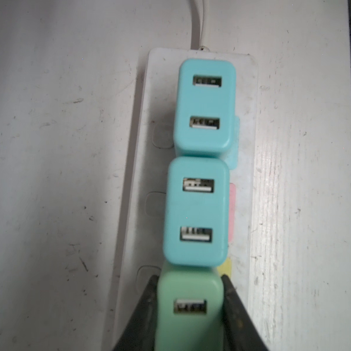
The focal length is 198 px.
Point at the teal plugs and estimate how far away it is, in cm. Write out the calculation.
Location: (202, 106)
Edges: (205, 156), (208, 60)
Apparent size = √((208 - 205)² + (156 - 60)²) = 96 px
Physical size ≈ 4.2 cm
Distance = focal length × physical size / apparent size = 198 × 4.2 / 96 = 8.7 cm
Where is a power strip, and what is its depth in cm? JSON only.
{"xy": [241, 170], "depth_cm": 14.6}
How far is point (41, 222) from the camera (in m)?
0.152
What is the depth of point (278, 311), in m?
0.143
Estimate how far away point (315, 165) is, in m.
0.156
